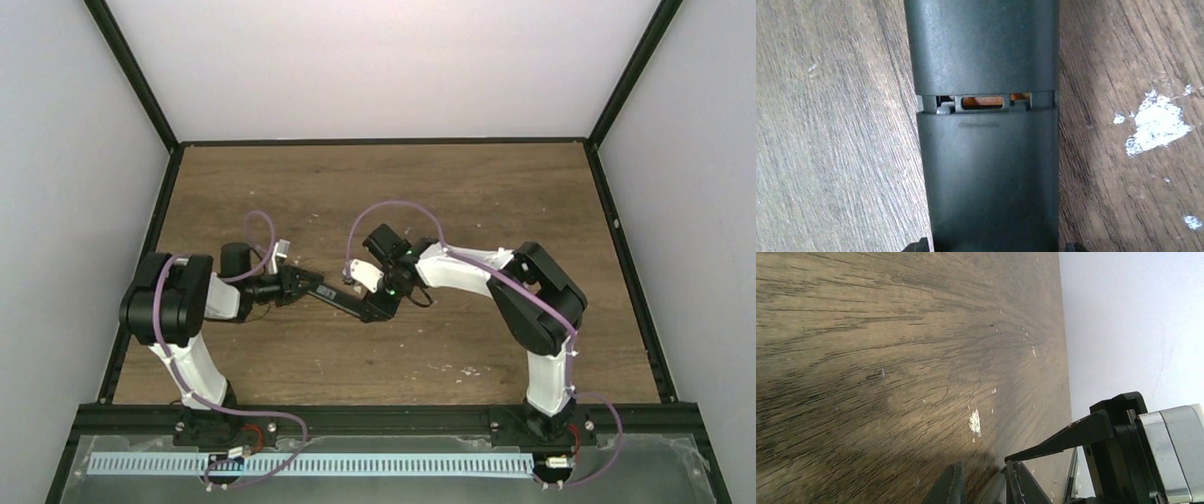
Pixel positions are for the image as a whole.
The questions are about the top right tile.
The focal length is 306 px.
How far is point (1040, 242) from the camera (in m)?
0.09
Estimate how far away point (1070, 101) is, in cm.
10.0
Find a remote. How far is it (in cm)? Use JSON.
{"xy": [982, 58], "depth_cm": 7.4}
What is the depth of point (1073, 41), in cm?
10.0
